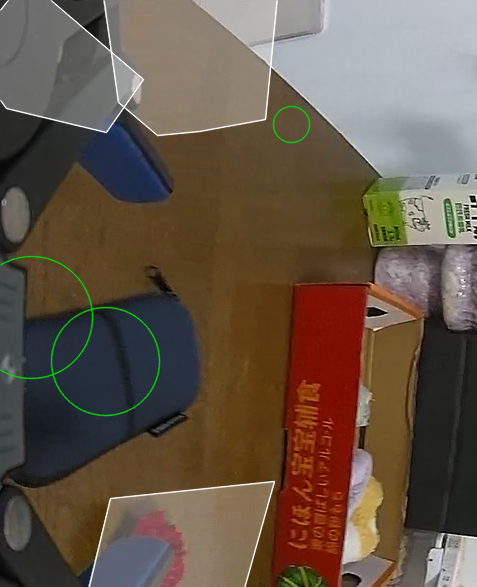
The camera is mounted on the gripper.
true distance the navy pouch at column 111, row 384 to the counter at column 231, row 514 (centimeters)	20.0
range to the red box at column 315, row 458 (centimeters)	43.9
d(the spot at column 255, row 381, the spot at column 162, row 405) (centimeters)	15.2
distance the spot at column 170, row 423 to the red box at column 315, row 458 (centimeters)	19.4
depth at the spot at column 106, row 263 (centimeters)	29.0
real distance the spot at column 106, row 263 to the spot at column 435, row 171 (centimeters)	63.0
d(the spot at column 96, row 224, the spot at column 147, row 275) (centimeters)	5.0
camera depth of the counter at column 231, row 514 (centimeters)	39.2
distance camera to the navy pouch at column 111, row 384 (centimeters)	25.2
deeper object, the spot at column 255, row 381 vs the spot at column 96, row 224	spot at column 255, row 381
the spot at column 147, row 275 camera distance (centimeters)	31.8
